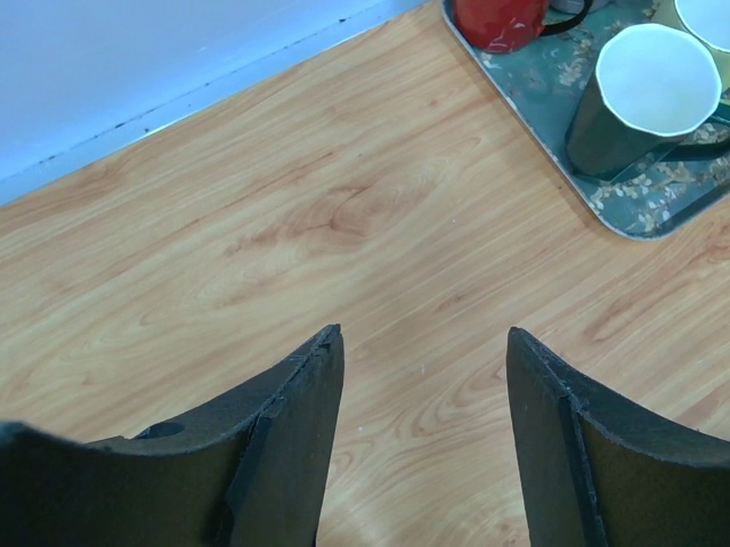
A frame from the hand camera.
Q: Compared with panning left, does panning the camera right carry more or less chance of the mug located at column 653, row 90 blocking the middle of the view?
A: more
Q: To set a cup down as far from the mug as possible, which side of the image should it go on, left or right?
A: left
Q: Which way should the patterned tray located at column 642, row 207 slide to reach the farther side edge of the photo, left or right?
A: left
